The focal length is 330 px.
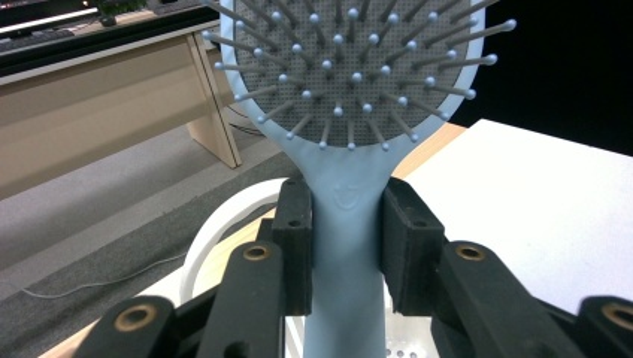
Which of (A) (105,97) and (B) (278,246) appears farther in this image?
(A) (105,97)

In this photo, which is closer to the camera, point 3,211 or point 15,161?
point 15,161

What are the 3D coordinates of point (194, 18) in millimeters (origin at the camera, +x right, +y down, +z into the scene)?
(-373, -493, 985)

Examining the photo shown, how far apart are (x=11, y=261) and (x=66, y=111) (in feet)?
2.511

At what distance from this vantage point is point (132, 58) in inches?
48.98

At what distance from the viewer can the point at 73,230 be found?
1517mm

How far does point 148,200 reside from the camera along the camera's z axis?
1635 mm

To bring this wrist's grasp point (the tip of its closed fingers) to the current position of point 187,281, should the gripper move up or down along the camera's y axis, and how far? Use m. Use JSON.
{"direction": "down", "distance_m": 0.030}

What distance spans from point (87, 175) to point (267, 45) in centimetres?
228.9

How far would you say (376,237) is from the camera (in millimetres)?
96

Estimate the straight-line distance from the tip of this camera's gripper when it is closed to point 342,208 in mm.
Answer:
22

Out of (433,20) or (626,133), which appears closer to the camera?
(433,20)

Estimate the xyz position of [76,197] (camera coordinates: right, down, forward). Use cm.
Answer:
(-130.1, 9.9, 174.2)

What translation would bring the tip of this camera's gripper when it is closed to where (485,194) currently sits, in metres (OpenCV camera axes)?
(0.168, 0.009, 0.224)

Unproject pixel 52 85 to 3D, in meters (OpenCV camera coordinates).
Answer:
(-0.923, -0.328, 1.124)

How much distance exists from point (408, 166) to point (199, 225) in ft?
3.971

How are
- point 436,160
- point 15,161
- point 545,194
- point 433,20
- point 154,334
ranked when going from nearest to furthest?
point 154,334
point 433,20
point 545,194
point 436,160
point 15,161

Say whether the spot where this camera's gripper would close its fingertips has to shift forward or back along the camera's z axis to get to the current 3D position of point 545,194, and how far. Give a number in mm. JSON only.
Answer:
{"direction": "forward", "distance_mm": 212}

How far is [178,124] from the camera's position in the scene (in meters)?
1.480

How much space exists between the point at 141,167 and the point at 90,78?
0.814 metres

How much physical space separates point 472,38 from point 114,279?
4.867ft

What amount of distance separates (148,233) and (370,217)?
1.560 metres

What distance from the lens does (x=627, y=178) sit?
328 mm

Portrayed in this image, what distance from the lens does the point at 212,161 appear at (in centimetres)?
185.2

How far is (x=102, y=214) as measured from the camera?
1.595 metres

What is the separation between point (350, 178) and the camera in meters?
0.089

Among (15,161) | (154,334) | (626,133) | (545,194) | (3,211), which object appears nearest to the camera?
(154,334)
